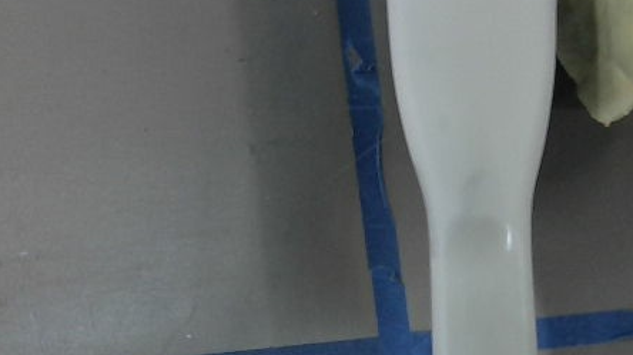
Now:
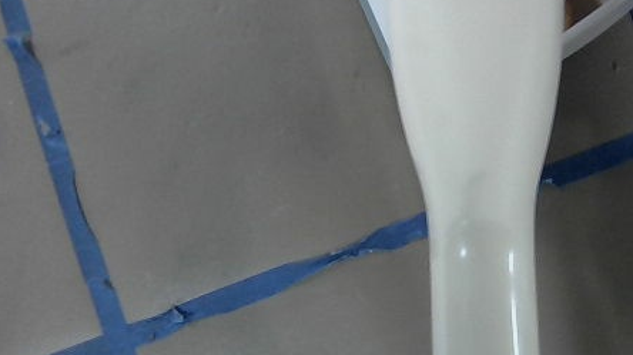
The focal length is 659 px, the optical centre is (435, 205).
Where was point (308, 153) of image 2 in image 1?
out of view
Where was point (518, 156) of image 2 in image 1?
moved
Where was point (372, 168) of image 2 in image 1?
out of view
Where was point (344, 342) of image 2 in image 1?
out of view
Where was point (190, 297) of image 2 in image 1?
hidden
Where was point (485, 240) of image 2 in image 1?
moved
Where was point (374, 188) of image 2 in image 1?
out of view
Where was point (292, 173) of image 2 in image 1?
out of view
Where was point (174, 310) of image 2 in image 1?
hidden
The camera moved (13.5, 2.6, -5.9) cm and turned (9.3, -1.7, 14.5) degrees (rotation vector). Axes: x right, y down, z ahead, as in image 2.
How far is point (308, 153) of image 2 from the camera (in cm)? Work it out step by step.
Same point in image 1: out of view, so can't triangulate
Depth by eye ~ 26.2 cm
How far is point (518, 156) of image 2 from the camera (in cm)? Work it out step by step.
Same point in image 1: it moved, so can't triangulate
Depth by eye ~ 14.1 cm
